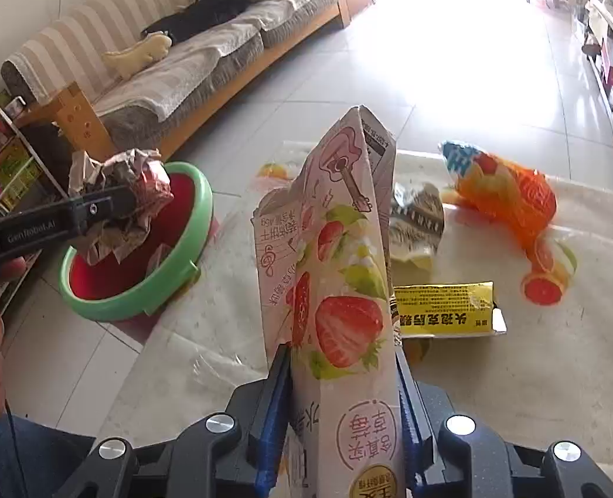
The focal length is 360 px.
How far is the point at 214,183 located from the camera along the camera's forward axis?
4.228ft

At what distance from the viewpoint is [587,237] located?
0.28 metres

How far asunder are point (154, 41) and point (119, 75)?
0.25 m

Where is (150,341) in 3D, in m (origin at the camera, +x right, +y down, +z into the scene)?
(-0.168, 0.096, 0.353)

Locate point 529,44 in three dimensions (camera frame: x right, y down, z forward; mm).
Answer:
(1218, -1195, 1512)

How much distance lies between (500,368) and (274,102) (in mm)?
1574

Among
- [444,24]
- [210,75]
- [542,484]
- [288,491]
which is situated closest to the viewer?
[542,484]

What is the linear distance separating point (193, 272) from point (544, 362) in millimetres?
354

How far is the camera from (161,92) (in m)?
1.10

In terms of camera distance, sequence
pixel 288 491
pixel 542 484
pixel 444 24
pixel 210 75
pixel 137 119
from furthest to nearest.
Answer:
pixel 444 24 > pixel 210 75 > pixel 137 119 > pixel 288 491 > pixel 542 484

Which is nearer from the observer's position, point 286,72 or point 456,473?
point 456,473

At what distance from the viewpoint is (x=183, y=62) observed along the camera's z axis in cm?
119.2

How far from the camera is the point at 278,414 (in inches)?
3.50

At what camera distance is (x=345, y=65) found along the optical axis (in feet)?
5.48

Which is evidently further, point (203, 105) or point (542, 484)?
point (203, 105)

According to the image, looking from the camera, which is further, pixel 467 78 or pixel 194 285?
pixel 467 78

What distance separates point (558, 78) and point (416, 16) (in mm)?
1227

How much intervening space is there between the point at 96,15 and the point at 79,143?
878 millimetres

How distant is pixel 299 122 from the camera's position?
55.12 inches

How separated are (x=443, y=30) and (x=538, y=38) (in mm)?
603

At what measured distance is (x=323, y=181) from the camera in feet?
0.39

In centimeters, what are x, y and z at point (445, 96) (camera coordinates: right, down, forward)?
(54.2, -62.2, 128.7)

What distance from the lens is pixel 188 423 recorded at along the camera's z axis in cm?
28.4
